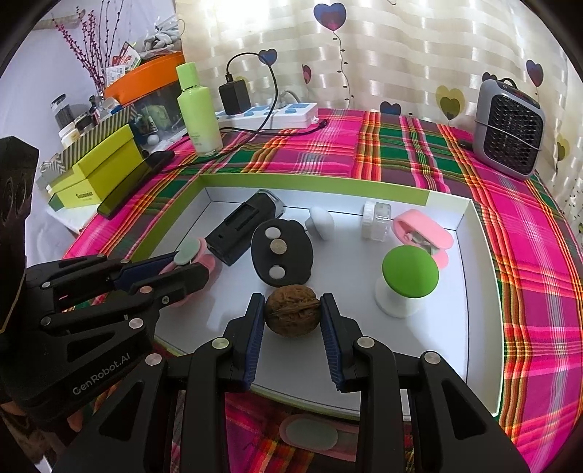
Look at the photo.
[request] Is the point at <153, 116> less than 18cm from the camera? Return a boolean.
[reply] false
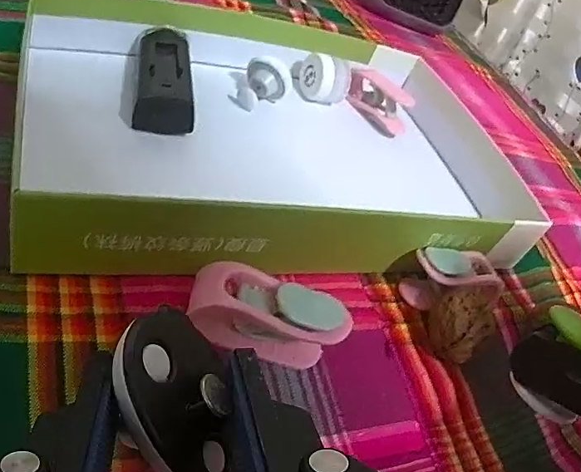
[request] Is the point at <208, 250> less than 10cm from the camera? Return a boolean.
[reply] false
